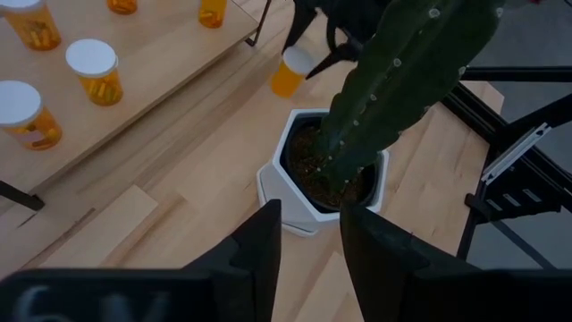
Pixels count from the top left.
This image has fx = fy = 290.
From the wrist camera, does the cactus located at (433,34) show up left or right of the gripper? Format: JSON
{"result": "right"}
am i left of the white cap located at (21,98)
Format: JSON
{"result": false}
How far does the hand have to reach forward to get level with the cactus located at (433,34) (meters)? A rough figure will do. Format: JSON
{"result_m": 0.08}
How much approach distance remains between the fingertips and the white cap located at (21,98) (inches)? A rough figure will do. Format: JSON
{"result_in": 7}
